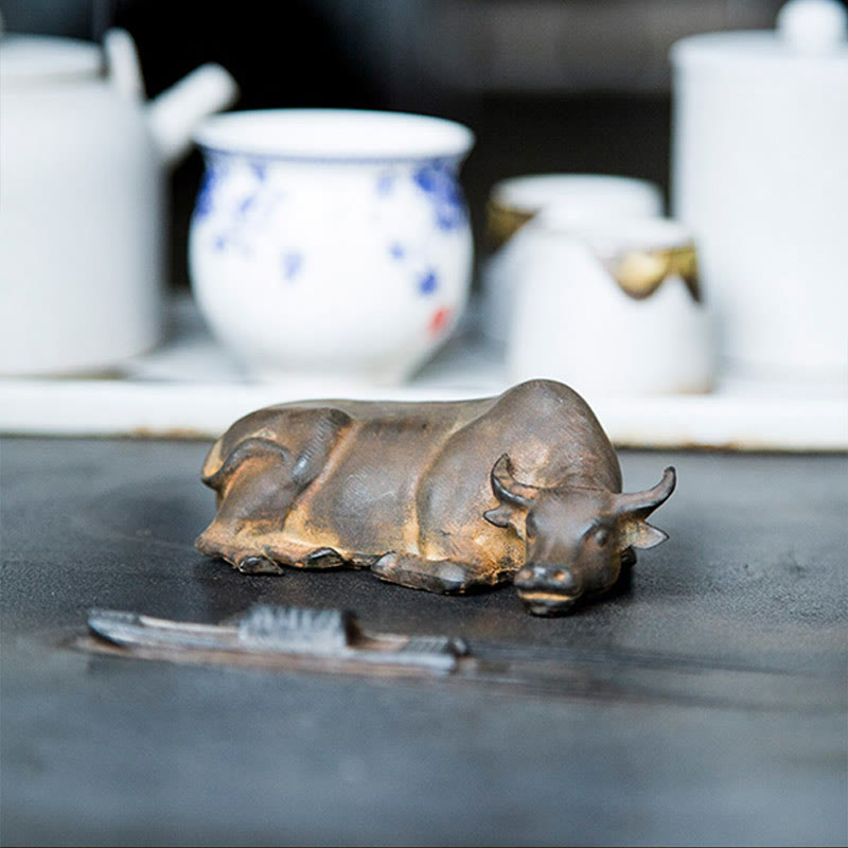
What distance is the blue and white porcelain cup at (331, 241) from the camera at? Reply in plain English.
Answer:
The range from the camera to the blue and white porcelain cup at (331, 241) is 60.2 centimetres.
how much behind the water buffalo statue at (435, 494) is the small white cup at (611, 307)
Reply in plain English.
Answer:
Relative to the water buffalo statue at (435, 494), the small white cup at (611, 307) is further back by 10.7 centimetres.
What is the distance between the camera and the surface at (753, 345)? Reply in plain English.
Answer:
The surface at (753, 345) sits 65.4 centimetres from the camera.
